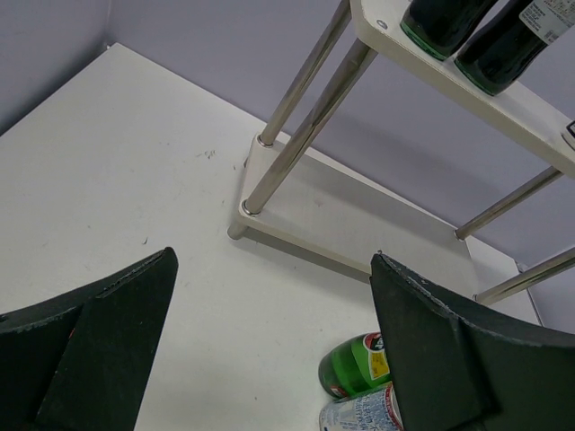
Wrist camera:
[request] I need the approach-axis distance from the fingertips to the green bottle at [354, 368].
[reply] About 4.9 centimeters, forward only.
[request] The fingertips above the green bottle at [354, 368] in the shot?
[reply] Yes.
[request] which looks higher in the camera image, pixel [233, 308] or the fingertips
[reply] The fingertips are higher in the camera image.
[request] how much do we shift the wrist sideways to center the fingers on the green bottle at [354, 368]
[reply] About 8.8 centimeters to the right, I think.
